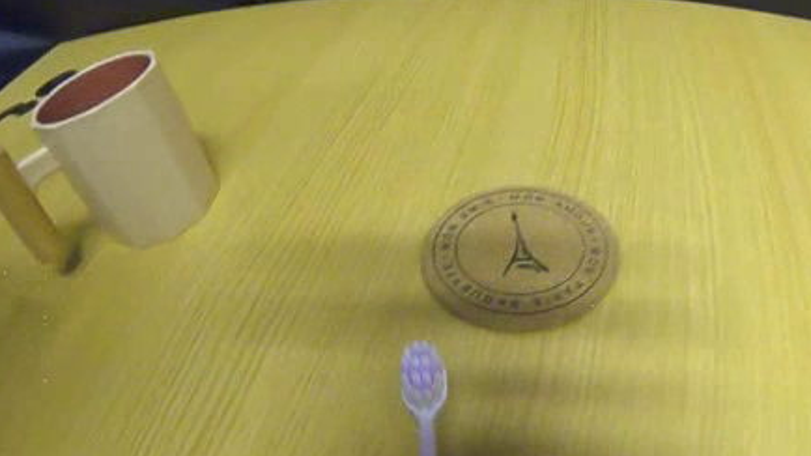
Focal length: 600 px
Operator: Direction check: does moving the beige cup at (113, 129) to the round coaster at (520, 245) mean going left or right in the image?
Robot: Right.
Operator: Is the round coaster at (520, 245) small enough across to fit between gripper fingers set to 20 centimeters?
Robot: Yes.
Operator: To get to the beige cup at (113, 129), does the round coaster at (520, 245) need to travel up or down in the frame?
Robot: Up.
